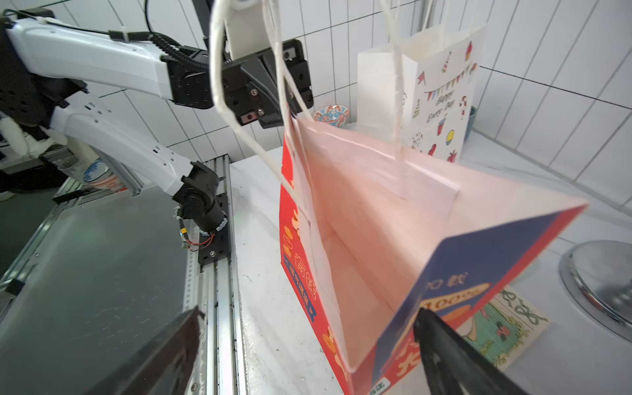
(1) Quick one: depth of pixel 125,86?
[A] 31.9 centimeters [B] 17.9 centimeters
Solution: [A] 31.9 centimeters
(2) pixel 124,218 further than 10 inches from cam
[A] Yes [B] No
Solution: [A] Yes
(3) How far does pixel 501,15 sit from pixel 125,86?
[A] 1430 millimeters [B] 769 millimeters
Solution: [B] 769 millimeters
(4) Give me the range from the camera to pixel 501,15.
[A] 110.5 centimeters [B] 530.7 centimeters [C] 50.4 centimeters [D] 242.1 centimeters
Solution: [C] 50.4 centimeters
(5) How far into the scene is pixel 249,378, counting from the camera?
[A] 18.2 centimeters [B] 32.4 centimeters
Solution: [B] 32.4 centimeters
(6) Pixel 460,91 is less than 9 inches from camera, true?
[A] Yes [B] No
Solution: [B] No
